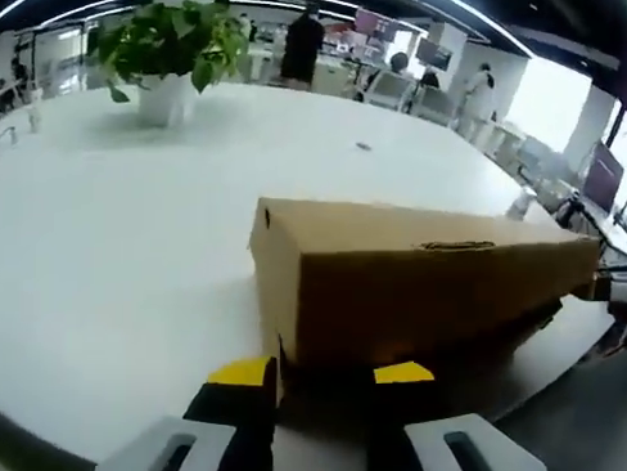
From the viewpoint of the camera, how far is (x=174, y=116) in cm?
51.7

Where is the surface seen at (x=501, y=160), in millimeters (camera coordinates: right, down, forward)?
(3327, -1345, 3832)

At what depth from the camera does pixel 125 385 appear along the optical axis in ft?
0.499

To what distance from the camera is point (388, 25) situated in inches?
102.90

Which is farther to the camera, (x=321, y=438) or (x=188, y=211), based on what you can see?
(x=188, y=211)

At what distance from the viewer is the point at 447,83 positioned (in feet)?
14.935

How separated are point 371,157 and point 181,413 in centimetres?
58.0

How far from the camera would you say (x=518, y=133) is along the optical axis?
3563 millimetres

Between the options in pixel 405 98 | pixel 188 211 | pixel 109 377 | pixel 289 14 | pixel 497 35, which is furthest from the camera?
pixel 289 14

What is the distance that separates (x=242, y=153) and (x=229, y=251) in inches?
9.96

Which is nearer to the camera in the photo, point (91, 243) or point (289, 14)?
point (91, 243)

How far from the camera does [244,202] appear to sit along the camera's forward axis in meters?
0.361

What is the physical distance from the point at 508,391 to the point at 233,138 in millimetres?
619

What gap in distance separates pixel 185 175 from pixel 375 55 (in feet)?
11.594

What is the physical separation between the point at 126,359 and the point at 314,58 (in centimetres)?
306.9

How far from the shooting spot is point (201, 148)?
464mm

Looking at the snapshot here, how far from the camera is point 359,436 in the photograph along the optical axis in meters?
0.166

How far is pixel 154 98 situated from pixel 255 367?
0.615m

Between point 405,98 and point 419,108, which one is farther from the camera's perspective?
point 419,108

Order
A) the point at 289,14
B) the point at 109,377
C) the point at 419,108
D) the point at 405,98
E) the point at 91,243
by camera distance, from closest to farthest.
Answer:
the point at 109,377
the point at 91,243
the point at 405,98
the point at 419,108
the point at 289,14

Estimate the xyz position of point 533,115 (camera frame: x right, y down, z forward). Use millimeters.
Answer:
(3919, -2168, 3283)

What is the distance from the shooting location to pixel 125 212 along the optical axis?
0.295 meters

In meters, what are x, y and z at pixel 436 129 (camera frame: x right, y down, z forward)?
(0.557, -0.486, 1.081)
